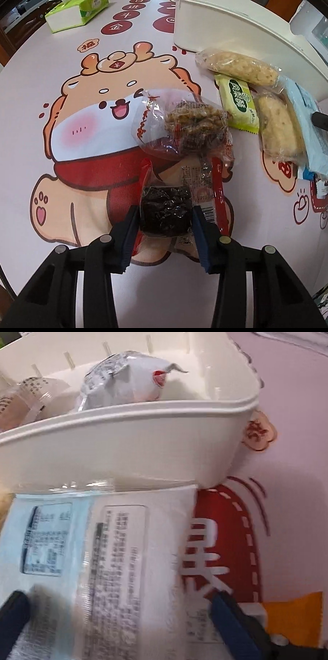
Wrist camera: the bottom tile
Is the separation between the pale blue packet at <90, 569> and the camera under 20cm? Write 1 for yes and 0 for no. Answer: 1
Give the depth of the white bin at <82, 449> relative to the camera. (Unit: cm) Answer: 11.4cm
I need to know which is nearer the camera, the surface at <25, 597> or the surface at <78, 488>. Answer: the surface at <25, 597>
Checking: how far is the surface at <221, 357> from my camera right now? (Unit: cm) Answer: 13.9cm
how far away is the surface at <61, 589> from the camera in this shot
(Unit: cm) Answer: 9.4cm
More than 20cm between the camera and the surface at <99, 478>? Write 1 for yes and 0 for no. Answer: 0
